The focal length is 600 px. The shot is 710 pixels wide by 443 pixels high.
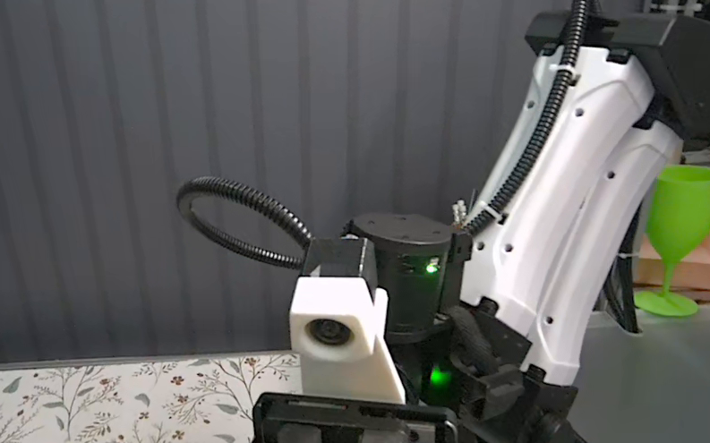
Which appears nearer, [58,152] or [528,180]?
[528,180]

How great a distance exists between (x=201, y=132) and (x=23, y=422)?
15.23 inches

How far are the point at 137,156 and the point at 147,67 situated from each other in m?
0.10

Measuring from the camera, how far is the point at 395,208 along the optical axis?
2.643ft

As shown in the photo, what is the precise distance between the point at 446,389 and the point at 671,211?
57.8 cm

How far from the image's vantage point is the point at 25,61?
65.1 cm

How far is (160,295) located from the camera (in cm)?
79.5

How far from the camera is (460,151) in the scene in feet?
2.60

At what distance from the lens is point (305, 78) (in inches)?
28.51

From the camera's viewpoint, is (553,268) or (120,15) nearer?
(553,268)

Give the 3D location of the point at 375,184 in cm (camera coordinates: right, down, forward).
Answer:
(1.8, -4.1, 78.9)

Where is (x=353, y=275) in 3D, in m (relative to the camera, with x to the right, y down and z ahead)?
(-0.003, 0.022, 0.265)

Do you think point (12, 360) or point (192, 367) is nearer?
point (192, 367)

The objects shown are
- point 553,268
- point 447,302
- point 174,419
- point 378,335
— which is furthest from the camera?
point 174,419

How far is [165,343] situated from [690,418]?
2.042 feet

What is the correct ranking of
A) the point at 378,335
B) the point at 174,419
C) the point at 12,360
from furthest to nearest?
1. the point at 12,360
2. the point at 174,419
3. the point at 378,335

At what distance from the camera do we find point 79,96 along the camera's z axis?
2.224ft

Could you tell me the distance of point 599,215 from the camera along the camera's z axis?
0.48m

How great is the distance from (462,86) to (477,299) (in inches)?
15.65

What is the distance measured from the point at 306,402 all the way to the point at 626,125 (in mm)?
277

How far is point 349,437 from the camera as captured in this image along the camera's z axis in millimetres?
292

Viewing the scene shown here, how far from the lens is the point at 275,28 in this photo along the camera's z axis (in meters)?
0.69

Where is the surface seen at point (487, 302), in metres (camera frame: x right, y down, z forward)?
(0.080, 0.050, 0.415)
